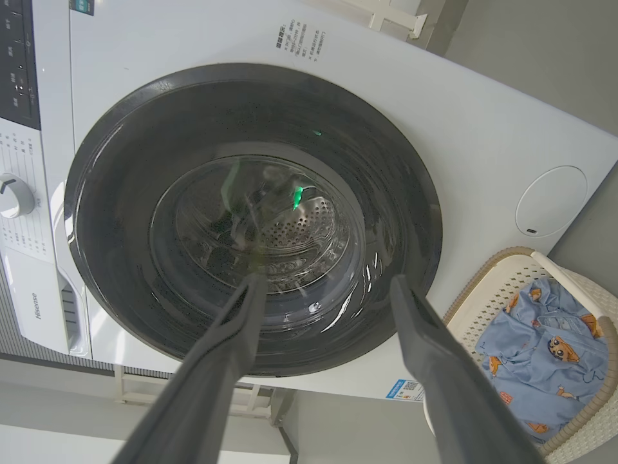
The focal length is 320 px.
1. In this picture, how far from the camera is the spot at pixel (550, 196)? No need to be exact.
40 centimeters.
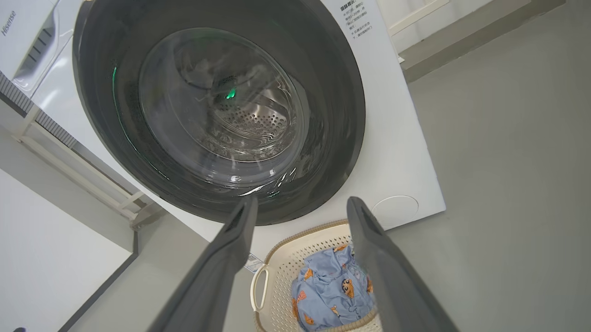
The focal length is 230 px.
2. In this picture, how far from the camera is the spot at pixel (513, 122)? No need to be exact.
55 centimeters.
